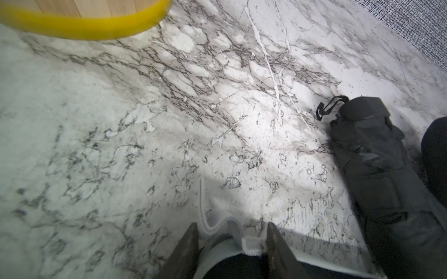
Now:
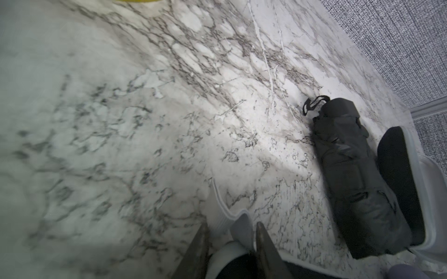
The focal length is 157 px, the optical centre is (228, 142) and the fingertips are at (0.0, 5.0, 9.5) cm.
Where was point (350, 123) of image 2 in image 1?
[376, 126]
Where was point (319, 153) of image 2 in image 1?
[341, 163]
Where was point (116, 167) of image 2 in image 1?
[109, 213]
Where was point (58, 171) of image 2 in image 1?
[53, 224]
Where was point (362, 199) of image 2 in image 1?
[400, 221]
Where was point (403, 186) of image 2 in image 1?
out of view
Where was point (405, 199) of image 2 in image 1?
out of view
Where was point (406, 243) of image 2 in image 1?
out of view
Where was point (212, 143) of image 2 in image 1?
[210, 171]
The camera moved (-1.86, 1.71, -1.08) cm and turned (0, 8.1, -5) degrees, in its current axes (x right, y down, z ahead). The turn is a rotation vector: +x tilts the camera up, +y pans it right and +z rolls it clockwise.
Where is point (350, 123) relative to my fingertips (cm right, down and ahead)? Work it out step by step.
In image 1: (376, 126)
Lens distortion: small
Without the rotation = (376, 126) rotated by (0, -8.1, 5) degrees = (340, 138)
Disparity in y = 138 - 123 = 15 px
Pixels from centre = 138 - 142 = -4 px
Depth = (focal length * move down - pixels from centre * move ahead) / disparity = (157 * 1.71 - (-4) * (-1.08)) / 15 = (268.47 - 4.32) / 15 = 264.15 / 15 = 17.6 cm
Right of the camera = (x - centre x) * depth / focal length = (350 - 228) * 17.6 / 157 = 13.7 cm
Down from the camera = (y - centre y) * depth / focal length = (123 - 142) * 17.6 / 157 = -2.1 cm
Offset = (right, down, depth) - fingertips = (13.7, -2.1, 17.6) - (0.0, 5.0, 9.5) = (13.7, -7.1, 8.1) cm
Between the fingers? no
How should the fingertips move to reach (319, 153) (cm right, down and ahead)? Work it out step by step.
In image 1: (341, 163)
Lens distortion: small
Without the rotation = (341, 163) rotated by (0, -8.1, 5) degrees = (308, 169)
Disparity in y = 169 - 153 = 16 px
Pixels from centre = 169 - 142 = 27 px
Depth = (focal length * move down - pixels from centre * move ahead) / disparity = (157 * 1.71 - 27 * (-1.08)) / 16 = (268.47 - (-29.16)) / 16 = 297.63 / 16 = 18.6 cm
Right of the camera = (x - centre x) * depth / focal length = (319 - 228) * 18.6 / 157 = 10.8 cm
Down from the camera = (y - centre y) * depth / focal length = (153 - 142) * 18.6 / 157 = 1.3 cm
Offset = (right, down, depth) - fingertips = (10.8, 1.3, 18.6) - (0.0, 5.0, 9.5) = (10.8, -3.7, 9.1) cm
Between the fingers? no
